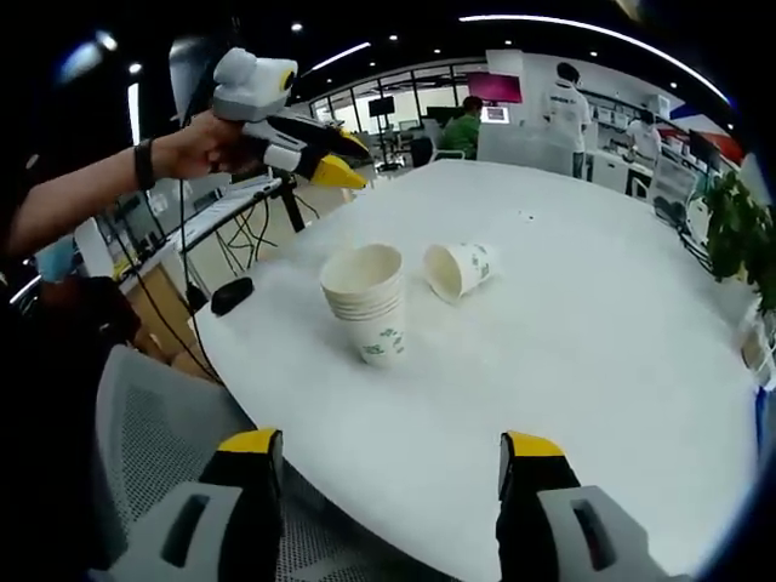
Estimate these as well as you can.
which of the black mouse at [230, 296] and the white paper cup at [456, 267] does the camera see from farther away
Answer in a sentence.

The black mouse is further away.

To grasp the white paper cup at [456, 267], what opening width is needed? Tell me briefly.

Best guess: 0.066 m.

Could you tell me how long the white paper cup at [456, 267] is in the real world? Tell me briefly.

Roughly 0.094 m at its longest.

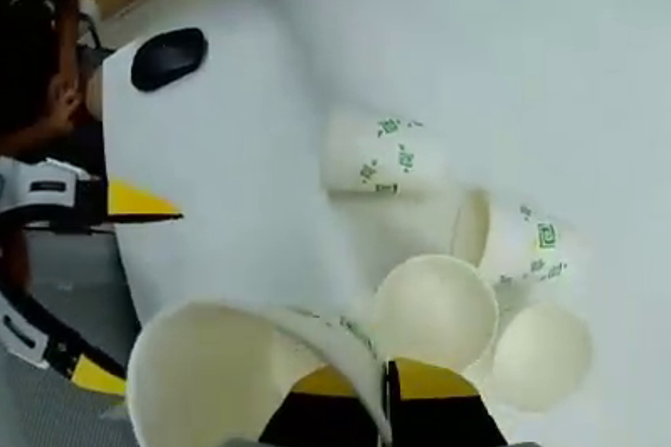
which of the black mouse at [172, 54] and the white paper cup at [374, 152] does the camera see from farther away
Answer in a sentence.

The black mouse is further away.

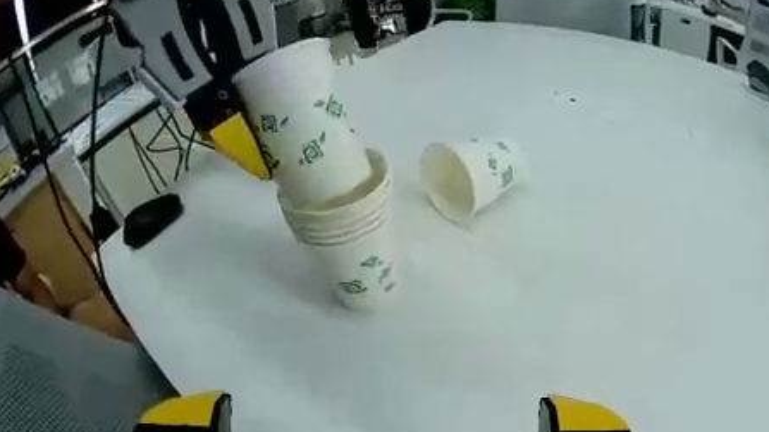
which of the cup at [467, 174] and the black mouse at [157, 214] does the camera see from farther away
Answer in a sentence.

The black mouse is further away.

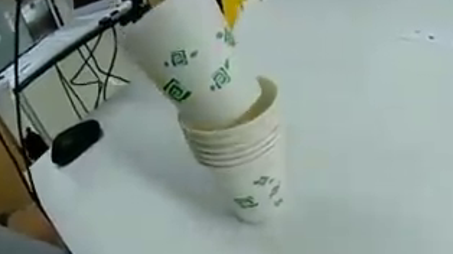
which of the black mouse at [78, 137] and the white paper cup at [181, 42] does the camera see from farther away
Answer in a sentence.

The black mouse is further away.

